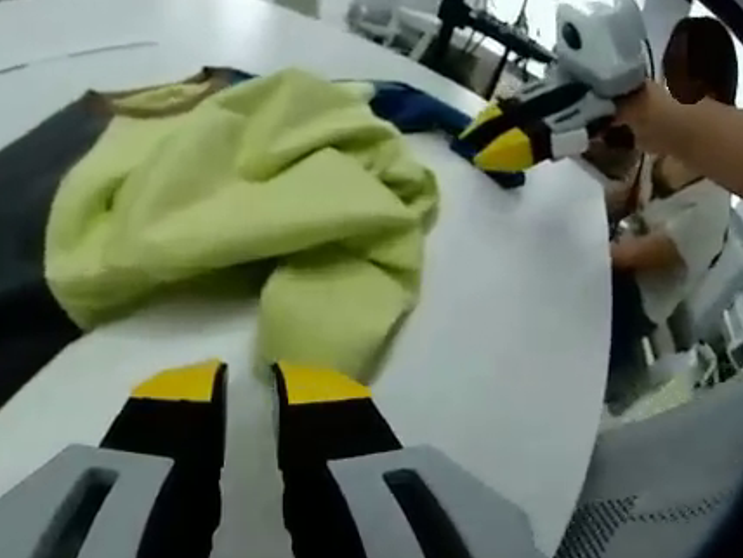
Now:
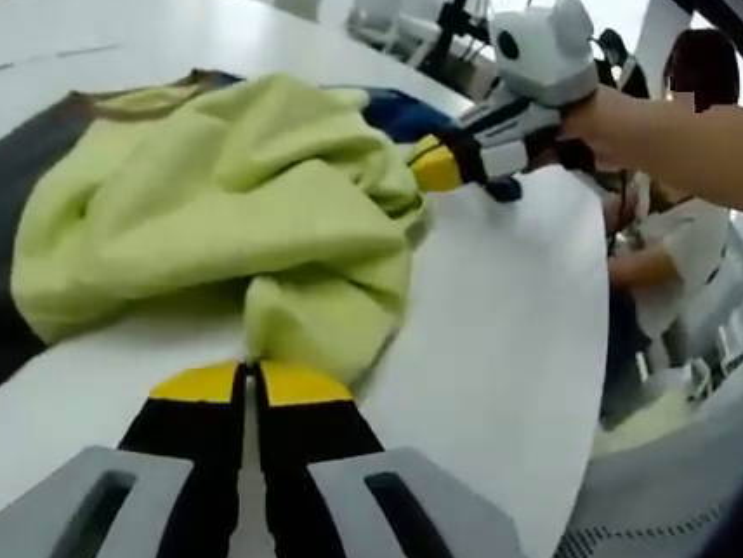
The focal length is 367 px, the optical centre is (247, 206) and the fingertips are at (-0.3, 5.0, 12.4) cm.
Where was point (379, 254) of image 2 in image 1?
[394, 233]
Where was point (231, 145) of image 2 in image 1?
[250, 137]
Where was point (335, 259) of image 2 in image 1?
[354, 239]
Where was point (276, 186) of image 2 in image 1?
[294, 174]
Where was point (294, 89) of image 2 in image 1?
[305, 83]
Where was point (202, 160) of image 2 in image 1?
[223, 152]
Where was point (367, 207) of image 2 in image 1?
[380, 192]
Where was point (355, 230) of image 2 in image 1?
[371, 212]
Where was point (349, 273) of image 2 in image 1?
[367, 252]
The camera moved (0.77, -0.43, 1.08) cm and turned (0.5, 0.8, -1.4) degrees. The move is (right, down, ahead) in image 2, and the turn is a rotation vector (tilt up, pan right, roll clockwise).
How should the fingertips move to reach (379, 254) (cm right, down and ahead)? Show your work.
Same point in image 1: (394, 233)
Lens distortion: too large to triangulate
Depth by eye ~ 14.8 cm
Right of the camera ~ 5.6 cm
Down from the camera ~ 2.0 cm
From the fingertips = (right, down, depth) - fingertips = (5.6, 2.0, 14.8) - (-0.3, 5.0, 12.4) = (5.9, -3.0, 2.4) cm
Between the fingers? no
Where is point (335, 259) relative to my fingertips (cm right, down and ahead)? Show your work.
Same point in image 1: (354, 239)
Lens distortion: small
Without the rotation = (354, 239) rotated by (-0.5, -0.8, 1.4) degrees = (348, 245)
Parallax in y = 245 - 259 = -14 px
Pixels from centre = 245 - 206 = 39 px
Depth = (focal length * move down - pixels from centre * move ahead) / parallax = (367 * (-0.43) - 39 * 1.08) / (-14) = (-157.81 - 42.12) / (-14) = -199.93 / (-14) = 14.3 cm
Right of the camera ~ 3.6 cm
Down from the camera ~ 2.1 cm
From the fingertips = (right, down, depth) - fingertips = (3.6, 2.1, 14.3) - (-0.3, 5.0, 12.4) = (3.9, -2.9, 1.9) cm
Between the fingers? no
